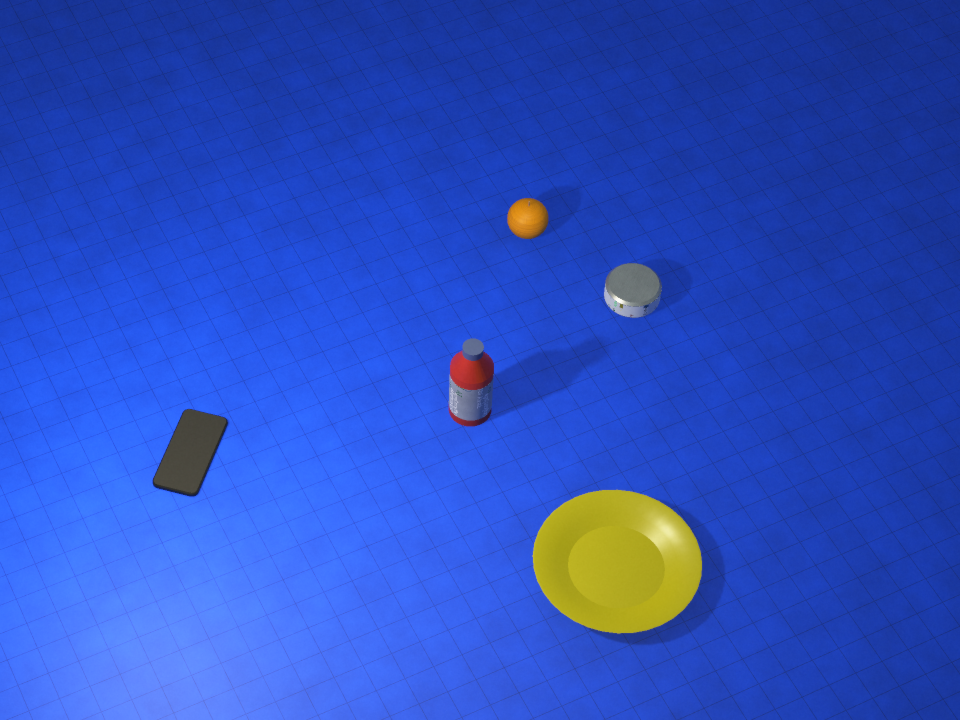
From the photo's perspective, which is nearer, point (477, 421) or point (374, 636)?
point (374, 636)

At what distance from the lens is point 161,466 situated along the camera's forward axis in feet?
10.309

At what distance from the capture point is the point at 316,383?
3251mm

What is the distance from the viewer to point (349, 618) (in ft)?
9.876

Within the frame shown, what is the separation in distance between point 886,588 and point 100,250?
127.9 centimetres

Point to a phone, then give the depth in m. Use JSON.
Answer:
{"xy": [190, 452], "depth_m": 3.159}

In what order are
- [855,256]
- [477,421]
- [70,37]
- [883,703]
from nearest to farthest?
[883,703] → [477,421] → [855,256] → [70,37]

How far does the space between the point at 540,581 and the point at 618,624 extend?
0.400 feet

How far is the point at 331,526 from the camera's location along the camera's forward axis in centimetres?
310.0

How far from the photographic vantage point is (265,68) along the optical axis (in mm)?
3642

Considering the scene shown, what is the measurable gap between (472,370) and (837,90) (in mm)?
921

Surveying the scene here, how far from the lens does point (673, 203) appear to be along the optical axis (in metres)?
3.490

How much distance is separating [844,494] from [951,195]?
62.0 cm

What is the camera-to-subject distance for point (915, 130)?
141.93 inches

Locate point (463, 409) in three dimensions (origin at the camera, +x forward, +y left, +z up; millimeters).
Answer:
(3183, 24, -71)

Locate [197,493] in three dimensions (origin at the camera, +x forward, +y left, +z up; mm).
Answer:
(3122, 396, -187)

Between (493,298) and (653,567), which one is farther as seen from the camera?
(493,298)

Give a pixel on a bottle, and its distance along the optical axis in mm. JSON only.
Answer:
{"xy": [471, 384], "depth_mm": 3133}

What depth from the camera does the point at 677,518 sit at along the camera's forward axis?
122.16 inches
